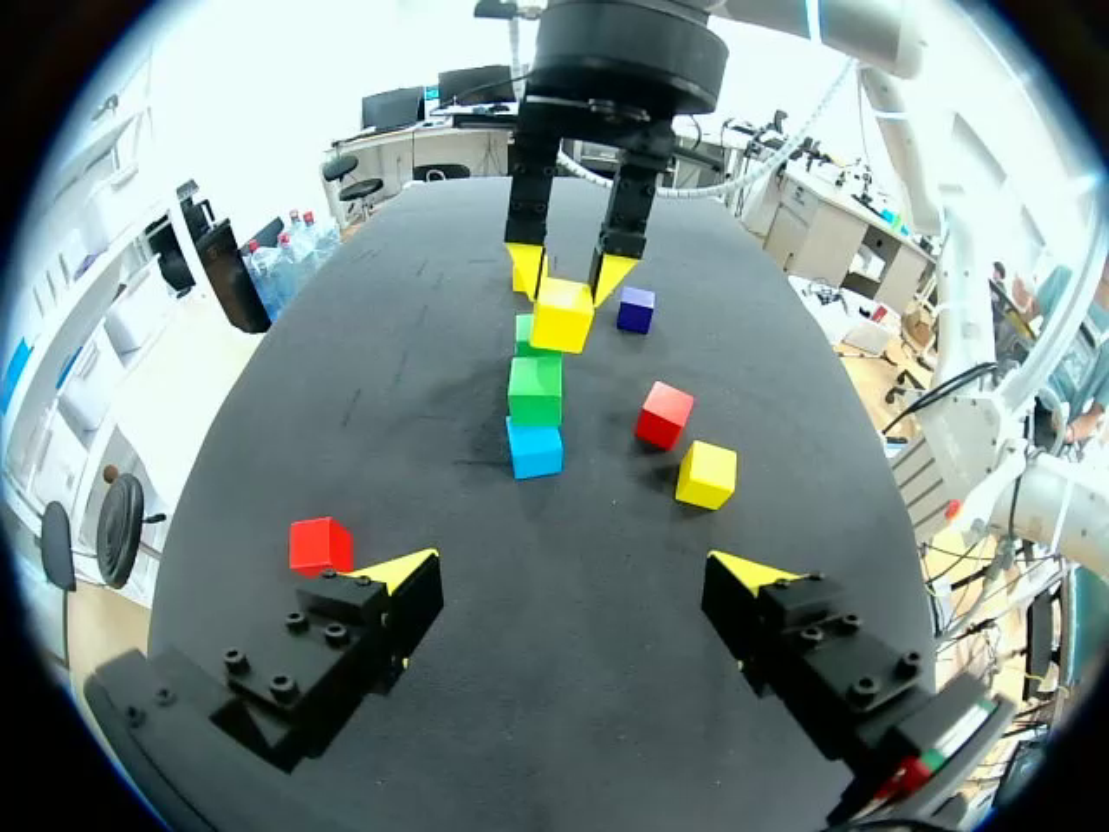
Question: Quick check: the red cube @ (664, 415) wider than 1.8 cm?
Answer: yes

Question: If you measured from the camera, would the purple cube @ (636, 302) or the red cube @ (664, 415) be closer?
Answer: the red cube

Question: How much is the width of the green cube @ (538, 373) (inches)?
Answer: 1.1 in

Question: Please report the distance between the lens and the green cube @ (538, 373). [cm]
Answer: 21.0 cm

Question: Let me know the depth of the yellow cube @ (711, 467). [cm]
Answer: 21.4 cm

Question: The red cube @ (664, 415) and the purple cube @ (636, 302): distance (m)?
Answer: 0.127 m

